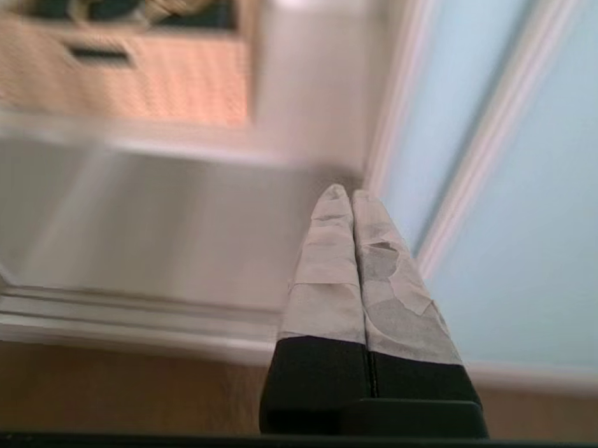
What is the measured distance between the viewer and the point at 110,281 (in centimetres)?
96.0

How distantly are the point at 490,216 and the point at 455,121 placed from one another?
15.5cm

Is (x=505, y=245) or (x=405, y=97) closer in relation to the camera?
(x=405, y=97)

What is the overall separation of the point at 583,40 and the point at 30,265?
3.644 ft

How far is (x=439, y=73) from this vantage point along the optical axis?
39.8 centimetres

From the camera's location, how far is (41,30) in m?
0.530

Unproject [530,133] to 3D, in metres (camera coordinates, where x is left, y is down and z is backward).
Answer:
(-0.251, -0.097, -0.432)

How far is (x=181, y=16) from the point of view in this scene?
703 mm

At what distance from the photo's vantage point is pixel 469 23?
0.361m

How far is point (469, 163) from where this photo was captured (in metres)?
0.466

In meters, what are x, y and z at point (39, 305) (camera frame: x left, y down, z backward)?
(0.575, 0.181, -0.918)

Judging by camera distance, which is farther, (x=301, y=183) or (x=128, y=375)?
(x=301, y=183)

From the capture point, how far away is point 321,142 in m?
0.589

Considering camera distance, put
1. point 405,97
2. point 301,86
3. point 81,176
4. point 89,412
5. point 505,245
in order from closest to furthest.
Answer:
point 405,97 < point 505,245 < point 301,86 < point 89,412 < point 81,176

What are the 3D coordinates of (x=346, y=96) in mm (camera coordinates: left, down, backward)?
(-79, -208, -666)

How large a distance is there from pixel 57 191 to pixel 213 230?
16.24 inches

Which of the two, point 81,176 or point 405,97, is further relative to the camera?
point 81,176

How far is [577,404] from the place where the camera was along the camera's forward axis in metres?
0.924

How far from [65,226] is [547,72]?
3.518 feet

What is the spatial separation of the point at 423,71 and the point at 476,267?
0.335 meters

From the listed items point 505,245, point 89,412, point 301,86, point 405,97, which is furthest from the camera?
point 89,412

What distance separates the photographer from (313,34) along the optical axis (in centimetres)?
79.6

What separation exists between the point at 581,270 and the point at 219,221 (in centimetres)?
80.5
